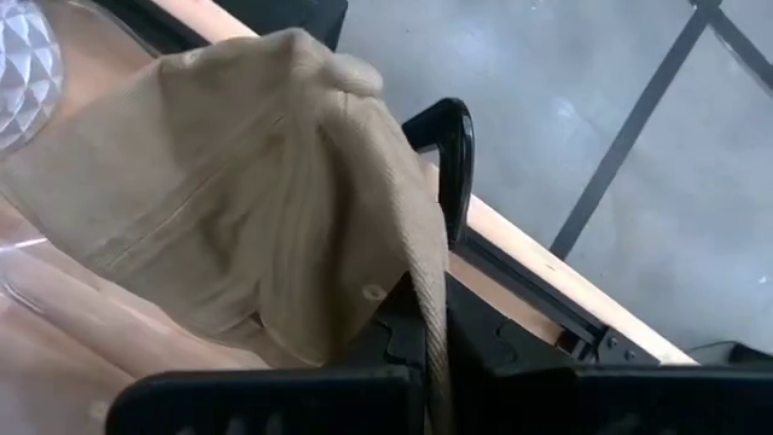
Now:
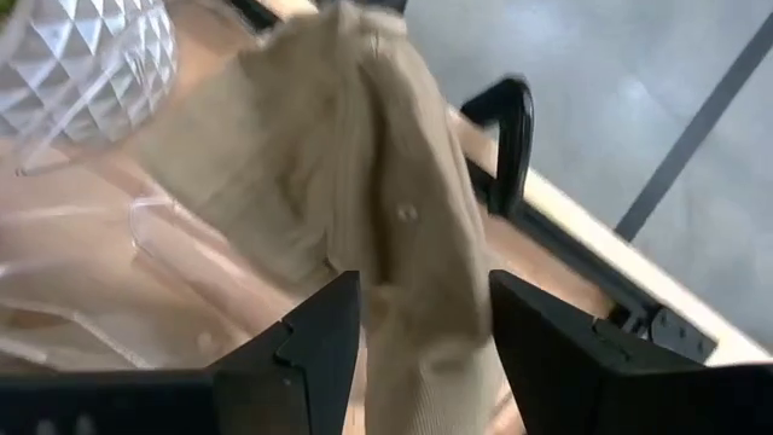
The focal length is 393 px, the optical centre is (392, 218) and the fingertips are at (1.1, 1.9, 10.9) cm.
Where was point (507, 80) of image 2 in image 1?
[446, 100]
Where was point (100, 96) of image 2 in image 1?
out of view
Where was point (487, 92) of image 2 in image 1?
[426, 111]
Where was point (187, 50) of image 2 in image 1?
[77, 63]
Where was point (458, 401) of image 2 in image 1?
out of view
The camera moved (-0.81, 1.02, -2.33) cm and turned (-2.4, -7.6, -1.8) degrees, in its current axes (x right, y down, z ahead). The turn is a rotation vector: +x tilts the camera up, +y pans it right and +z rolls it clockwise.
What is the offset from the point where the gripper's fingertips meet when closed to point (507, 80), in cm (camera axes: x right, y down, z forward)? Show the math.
In image 1: (446, 100)
Lens distortion: small
With the camera's turn undone = (446, 100) rotated by (2.4, 7.6, 1.8) degrees = (506, 81)
Parallax in x = 506 - 507 = -1 px, too small to triangulate
Depth ≈ 26.5 cm
Right of the camera = (x - centre x) × depth / focal length = (507 - 392) × 26.5 / 393 = 7.8 cm
Down from the camera = (y - centre y) × depth / focal length = (80 - 218) × 26.5 / 393 = -9.3 cm
Offset = (right, down, depth) - fingertips = (7.8, -9.3, 26.5) - (1.1, 1.9, 10.9) = (6.7, -11.2, 15.6) cm
Is that point where the fingertips would close? no
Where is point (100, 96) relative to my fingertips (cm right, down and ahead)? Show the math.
In image 1: out of view, so can't triangulate
Depth ≈ 20.6 cm
Right of the camera ≈ -15.5 cm
Down from the camera ≈ -6.5 cm
Offset = (right, down, depth) - fingertips = (-15.5, -6.5, 20.6) - (1.1, 1.9, 10.9) = (-16.6, -8.4, 9.7) cm
Is that point where the fingertips would close? no
